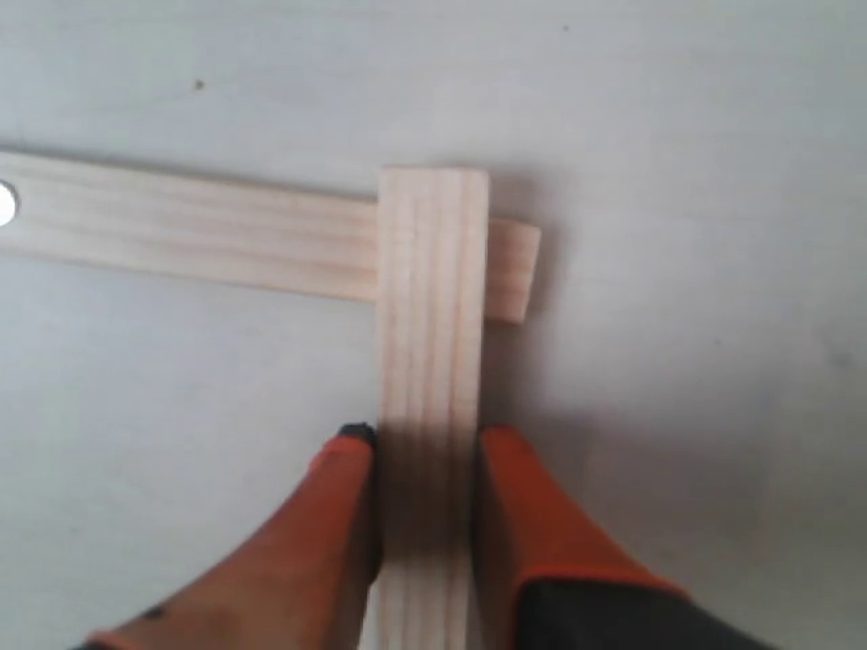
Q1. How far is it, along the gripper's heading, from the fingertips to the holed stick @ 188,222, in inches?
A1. 0.4 in

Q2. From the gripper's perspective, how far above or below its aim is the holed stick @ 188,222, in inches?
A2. 1.7 in up

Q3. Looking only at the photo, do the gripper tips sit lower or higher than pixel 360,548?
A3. higher

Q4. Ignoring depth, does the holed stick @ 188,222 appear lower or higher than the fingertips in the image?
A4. higher

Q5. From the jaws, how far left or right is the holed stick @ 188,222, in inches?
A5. 1.6 in to the left

